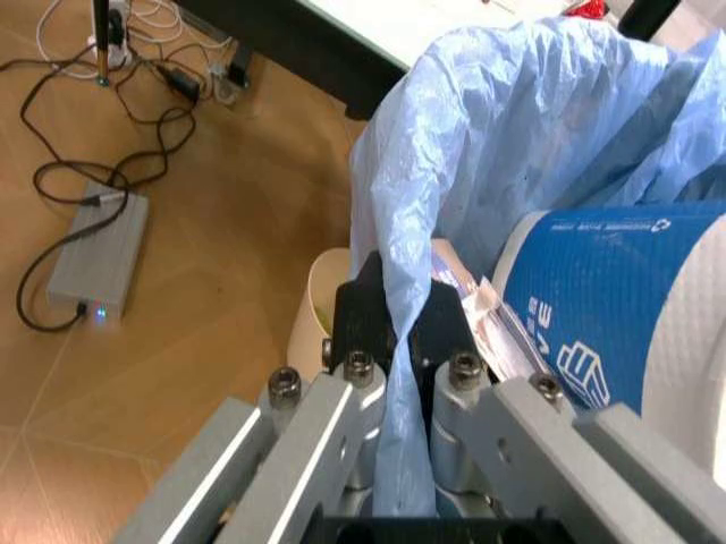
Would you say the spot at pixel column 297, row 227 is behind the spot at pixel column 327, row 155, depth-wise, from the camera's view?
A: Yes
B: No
B
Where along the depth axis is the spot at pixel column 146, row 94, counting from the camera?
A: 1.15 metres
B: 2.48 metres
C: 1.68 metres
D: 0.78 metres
A
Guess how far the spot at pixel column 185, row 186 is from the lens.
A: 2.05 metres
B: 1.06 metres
B
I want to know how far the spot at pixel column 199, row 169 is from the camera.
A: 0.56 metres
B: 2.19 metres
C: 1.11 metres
C
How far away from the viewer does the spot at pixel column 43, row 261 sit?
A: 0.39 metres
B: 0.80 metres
B
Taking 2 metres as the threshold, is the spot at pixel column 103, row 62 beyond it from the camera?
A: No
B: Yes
A
